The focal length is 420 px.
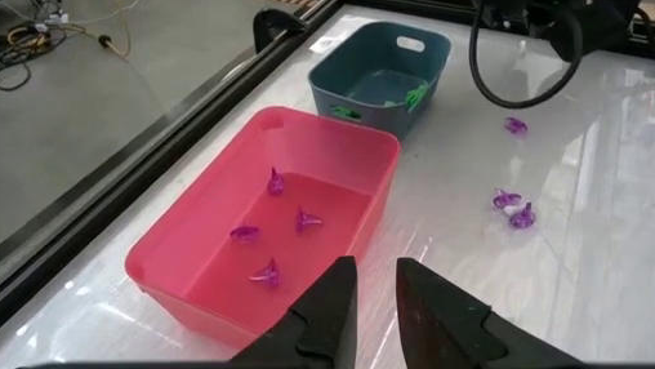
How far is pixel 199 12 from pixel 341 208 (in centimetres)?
266.0

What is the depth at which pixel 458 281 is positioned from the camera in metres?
0.31

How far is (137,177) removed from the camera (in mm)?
385

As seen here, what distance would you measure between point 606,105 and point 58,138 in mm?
2048

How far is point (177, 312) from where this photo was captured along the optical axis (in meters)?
0.27

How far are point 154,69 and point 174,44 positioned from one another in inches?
9.81

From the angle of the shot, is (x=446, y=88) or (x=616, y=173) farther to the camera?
(x=446, y=88)

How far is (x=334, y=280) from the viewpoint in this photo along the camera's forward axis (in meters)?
0.09

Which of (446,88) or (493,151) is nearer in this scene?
(493,151)

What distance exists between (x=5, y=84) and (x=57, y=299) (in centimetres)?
243.1

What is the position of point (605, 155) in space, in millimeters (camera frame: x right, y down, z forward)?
(267, -28, 392)

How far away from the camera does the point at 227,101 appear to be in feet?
1.54

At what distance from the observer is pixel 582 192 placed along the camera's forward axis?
0.36m

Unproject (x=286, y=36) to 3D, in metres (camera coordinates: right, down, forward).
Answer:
(-0.053, -0.194, 0.560)

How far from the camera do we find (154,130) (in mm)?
1853

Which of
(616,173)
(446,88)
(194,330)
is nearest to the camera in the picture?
(194,330)

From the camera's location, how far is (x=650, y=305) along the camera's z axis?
0.932ft

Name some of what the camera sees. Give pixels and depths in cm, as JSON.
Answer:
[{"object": "pink bin", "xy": [348, 156], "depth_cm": 35.6}, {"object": "teal bin", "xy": [377, 45], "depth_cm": 48.4}]
